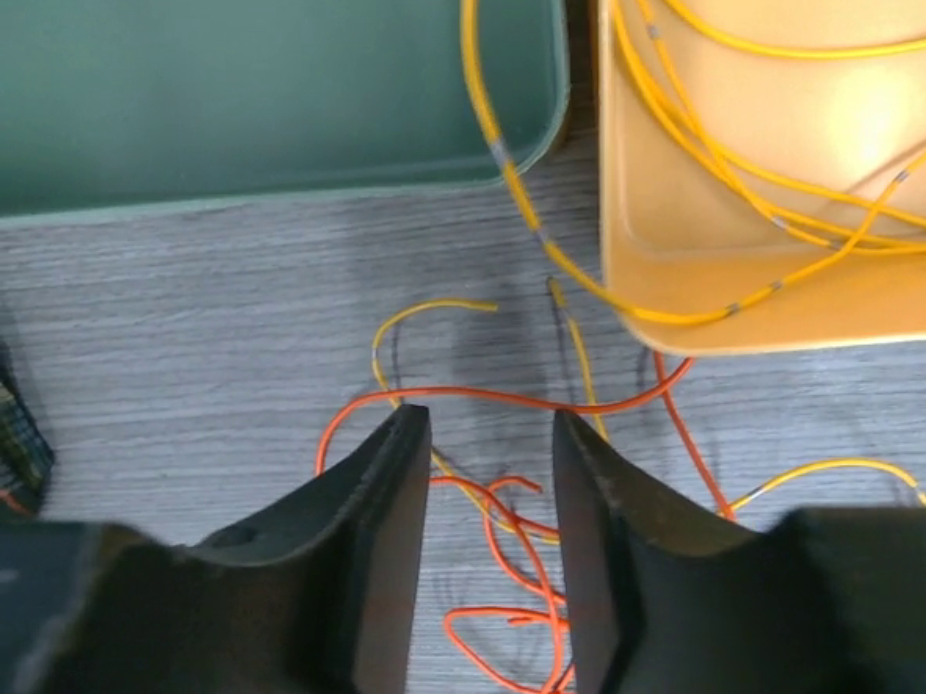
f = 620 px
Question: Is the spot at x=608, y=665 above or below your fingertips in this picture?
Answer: Below.

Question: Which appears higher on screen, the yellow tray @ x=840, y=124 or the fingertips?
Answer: The yellow tray @ x=840, y=124.

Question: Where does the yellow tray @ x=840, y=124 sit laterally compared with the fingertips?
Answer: 3.1 in to the right.

